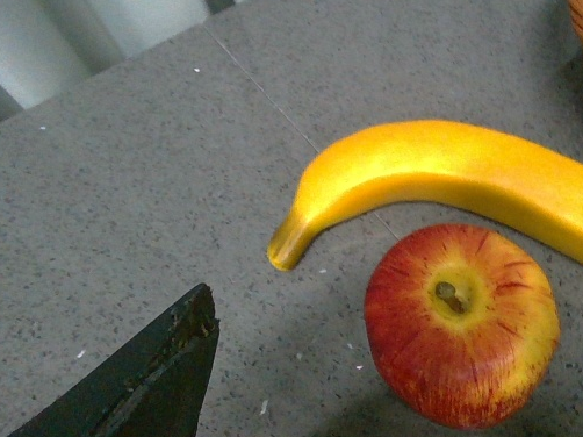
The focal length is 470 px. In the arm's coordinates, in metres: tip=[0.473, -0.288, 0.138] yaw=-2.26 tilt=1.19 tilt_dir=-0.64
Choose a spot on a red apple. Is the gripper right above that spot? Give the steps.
Red apple: pixel (461, 322)
Spot straight below the gripper: (402, 367)
Offset right in the picture ~ 0.019 m
Offset up in the picture ~ 0.013 m
Picture right, in the arm's axes = (cos(yaw), sin(yaw)) = (cos(-2.26), sin(-2.26)) = (-0.636, -0.772)
Picture up, in the arm's axes = (-sin(yaw), cos(yaw)) = (0.772, -0.636)
Move = offset right * picture right + offset up * picture up = 0.019 * (-0.636, -0.772) + 0.013 * (0.772, -0.636) = (-0.002, -0.023) m
Target = tip + move = (0.473, -0.288) + (-0.002, -0.023) = (0.471, -0.311) m
Distance to move = sqrt((-0.002)**2 + (-0.023)**2) = 0.023 m
Lined up (within 0.02 m)? 0.023 >= 0.02, so no
